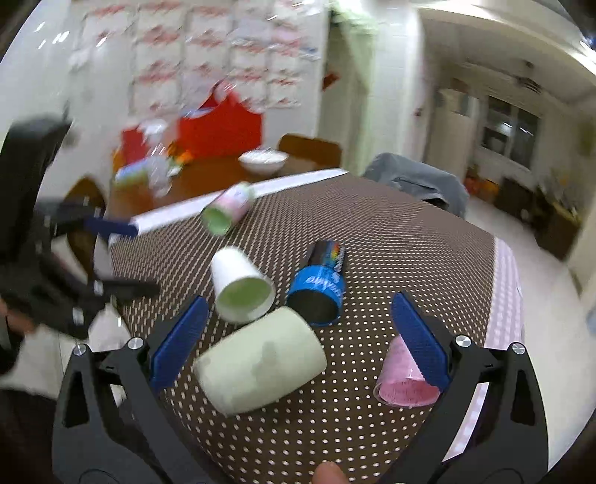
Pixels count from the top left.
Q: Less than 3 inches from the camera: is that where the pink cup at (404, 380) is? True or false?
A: false
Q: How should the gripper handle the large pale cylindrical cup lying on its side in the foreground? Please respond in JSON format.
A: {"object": "large pale cylindrical cup", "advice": "Close the padded jaws gently around its sides, using only enough force to prevent slipping, and avoid knocking the neighbouring cups."}
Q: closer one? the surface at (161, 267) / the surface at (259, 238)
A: the surface at (161, 267)
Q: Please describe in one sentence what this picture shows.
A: The picture shows a robotic gripper with blue pads over a table with a dotted brown cloth, on which several cups are lying or standing in a domestic room.
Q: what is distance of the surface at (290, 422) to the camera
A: roughly 6.3 inches
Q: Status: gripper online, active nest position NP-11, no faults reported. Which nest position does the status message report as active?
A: NP-11
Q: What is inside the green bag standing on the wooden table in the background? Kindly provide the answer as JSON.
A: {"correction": "The bag on the wooden table is red, not green.", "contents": "They cannot be seen in this view."}
